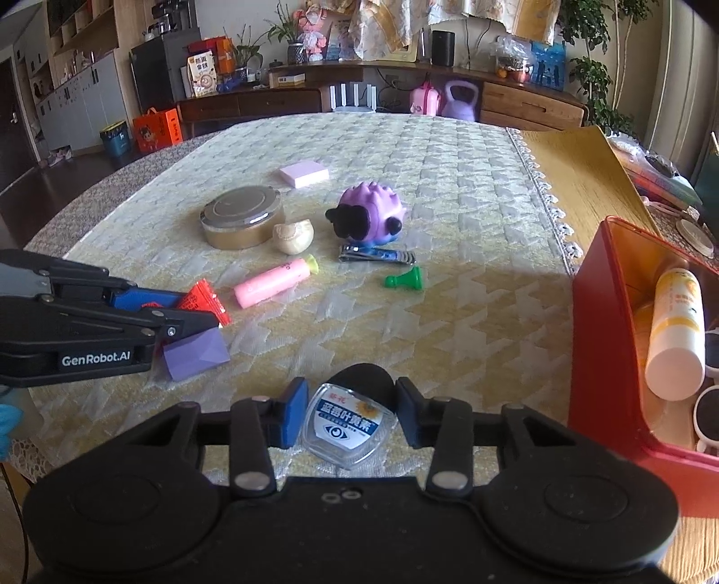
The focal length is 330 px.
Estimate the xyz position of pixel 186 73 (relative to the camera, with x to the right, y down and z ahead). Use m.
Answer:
(-1.156, -1.619, 1.684)

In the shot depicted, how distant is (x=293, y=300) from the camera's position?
222 millimetres

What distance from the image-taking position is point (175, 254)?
26.8 cm

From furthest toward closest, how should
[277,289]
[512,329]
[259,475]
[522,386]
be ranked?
1. [277,289]
2. [512,329]
3. [522,386]
4. [259,475]

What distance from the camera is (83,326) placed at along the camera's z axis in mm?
106

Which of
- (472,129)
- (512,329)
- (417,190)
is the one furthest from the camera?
(472,129)

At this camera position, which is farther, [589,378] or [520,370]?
[520,370]

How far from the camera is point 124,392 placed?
0.559 ft

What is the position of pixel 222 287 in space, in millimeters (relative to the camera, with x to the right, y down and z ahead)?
(-97, -15, 234)

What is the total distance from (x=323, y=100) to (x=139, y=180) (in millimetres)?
1499

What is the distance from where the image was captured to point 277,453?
0.142 m

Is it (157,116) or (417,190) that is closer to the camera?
(417,190)

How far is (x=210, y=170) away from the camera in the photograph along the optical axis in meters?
0.399

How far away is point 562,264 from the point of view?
0.245 metres

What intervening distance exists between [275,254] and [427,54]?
1.821 meters

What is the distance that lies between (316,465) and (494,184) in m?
0.346

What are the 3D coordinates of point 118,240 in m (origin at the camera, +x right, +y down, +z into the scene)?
(-0.258, -0.073, 0.296)

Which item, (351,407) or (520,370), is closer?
(351,407)

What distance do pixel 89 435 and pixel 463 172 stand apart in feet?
1.440

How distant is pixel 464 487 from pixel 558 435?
35 millimetres

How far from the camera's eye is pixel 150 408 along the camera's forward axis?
0.540 feet

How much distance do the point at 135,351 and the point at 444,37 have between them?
1.920 metres

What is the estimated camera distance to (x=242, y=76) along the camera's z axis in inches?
69.93
